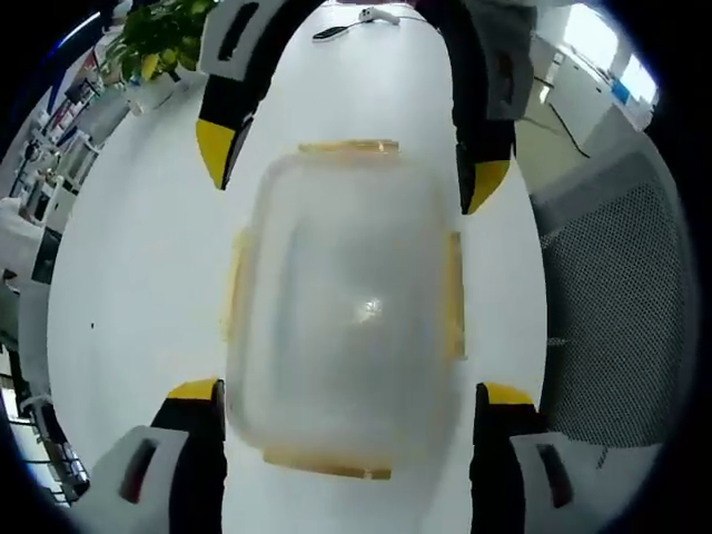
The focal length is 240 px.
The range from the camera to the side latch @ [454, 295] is 6.8 in.
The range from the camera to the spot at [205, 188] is 8.9 in.
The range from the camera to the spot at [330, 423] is 6.0 in.
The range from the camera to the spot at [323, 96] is 10.0 in.
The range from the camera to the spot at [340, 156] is 8.5 in.
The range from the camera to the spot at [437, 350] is 6.4 in.
